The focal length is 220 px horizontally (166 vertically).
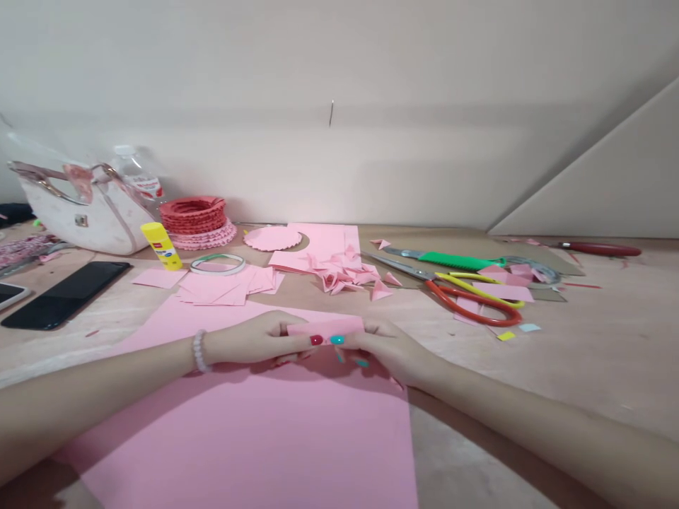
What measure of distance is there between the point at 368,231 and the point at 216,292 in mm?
362

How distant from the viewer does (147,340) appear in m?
0.222

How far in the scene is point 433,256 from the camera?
1.476ft

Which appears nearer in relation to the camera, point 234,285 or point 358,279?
point 234,285

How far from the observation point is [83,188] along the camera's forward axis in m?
0.293

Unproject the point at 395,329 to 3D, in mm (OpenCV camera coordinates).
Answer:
(50, 96, 236)

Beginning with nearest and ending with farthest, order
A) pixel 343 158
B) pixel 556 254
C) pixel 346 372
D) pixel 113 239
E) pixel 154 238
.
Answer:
pixel 346 372
pixel 154 238
pixel 113 239
pixel 343 158
pixel 556 254

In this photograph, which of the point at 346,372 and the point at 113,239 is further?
the point at 113,239

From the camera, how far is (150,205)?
1.201 feet

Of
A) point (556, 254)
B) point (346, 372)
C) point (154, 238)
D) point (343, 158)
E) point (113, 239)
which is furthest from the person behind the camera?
point (556, 254)

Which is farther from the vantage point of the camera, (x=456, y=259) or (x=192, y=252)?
(x=456, y=259)

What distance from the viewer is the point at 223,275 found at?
1.121 feet

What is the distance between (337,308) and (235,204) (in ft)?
1.253

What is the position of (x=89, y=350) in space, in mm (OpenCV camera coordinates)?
(-287, 151, 196)

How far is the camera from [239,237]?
45.5 cm

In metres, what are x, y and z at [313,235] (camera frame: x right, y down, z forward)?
(-0.059, -0.057, 0.491)

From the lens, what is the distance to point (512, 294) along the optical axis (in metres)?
0.403

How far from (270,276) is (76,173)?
1.387 ft

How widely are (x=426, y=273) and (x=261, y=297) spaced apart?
10.83 inches

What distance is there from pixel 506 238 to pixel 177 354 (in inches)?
26.47

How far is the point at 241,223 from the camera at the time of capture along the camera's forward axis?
511 mm

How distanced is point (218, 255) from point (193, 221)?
99 millimetres

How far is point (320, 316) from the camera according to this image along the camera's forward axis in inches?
9.74
